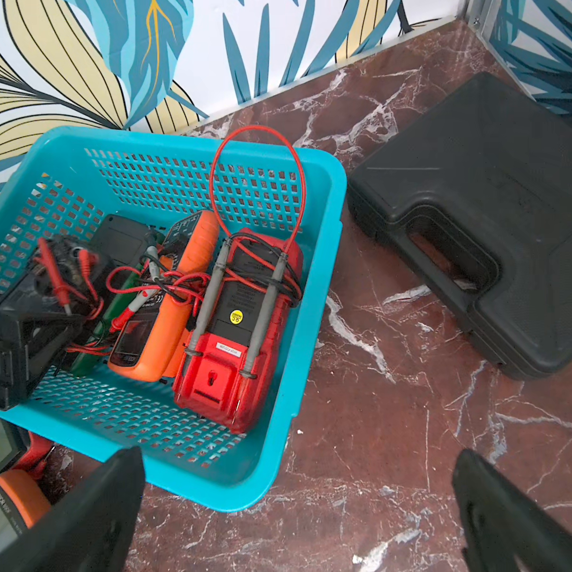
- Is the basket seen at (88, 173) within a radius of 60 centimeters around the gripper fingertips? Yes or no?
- Yes.
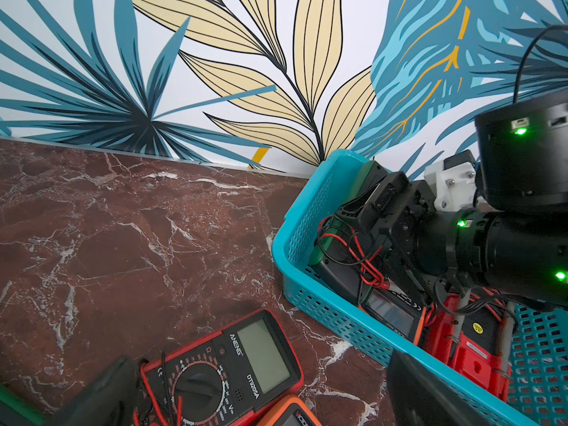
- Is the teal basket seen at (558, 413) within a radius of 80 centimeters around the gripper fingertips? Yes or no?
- Yes.
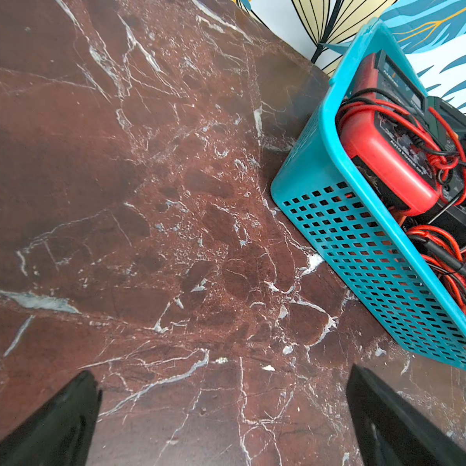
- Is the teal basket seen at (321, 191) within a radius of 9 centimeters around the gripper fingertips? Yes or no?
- No.
